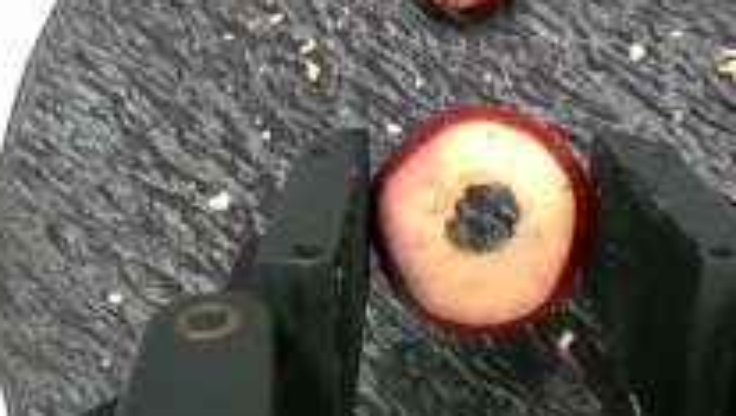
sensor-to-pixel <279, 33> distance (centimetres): 17.4
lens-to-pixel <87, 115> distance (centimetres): 17.6
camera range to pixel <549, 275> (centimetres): 10.2
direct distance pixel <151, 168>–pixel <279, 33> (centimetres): 4.2
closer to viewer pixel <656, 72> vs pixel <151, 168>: pixel <656, 72>
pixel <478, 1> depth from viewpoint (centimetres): 15.7
